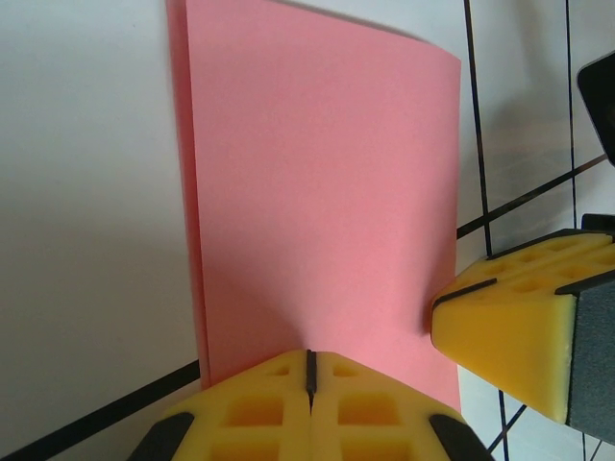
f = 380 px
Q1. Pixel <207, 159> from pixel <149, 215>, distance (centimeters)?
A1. Looks like 1.6 cm.

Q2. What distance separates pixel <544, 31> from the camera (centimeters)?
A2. Pixel <544, 31> sits about 17.5 cm away.

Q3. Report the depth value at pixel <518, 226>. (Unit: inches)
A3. 6.7 in or so.

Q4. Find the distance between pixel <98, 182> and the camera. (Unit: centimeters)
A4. About 6.6 cm from the camera.

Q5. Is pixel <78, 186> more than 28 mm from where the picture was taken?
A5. yes

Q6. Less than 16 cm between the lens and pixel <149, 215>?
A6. yes

